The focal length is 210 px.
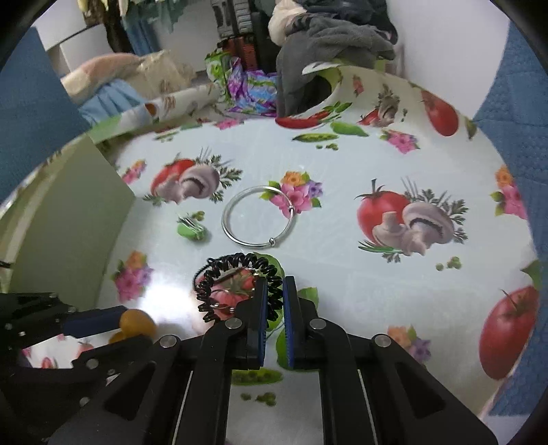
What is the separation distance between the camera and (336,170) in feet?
0.679

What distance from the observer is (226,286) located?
160 mm

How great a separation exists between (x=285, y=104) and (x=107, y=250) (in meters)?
0.733

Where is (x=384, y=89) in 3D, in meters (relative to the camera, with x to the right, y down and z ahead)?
(0.193, -0.239, 0.266)

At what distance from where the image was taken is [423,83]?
1.245 feet

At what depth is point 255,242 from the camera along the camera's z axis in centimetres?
17.8

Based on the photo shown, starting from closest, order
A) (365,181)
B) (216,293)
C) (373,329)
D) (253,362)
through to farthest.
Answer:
(253,362)
(373,329)
(216,293)
(365,181)

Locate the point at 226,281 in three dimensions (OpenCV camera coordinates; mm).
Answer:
(-36, 42, 162)

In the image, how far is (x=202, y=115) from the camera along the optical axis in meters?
0.566

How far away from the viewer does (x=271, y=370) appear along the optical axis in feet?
0.406

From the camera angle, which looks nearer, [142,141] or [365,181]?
[365,181]

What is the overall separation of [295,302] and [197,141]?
25.8cm

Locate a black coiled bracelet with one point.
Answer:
[236,284]

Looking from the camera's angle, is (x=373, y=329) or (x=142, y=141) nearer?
(x=373, y=329)

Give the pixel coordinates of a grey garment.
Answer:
(328, 45)

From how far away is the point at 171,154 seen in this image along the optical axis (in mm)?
258

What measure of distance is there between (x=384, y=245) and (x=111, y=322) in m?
0.226

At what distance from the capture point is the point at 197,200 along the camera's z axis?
0.679ft

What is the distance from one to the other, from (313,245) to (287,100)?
654 mm
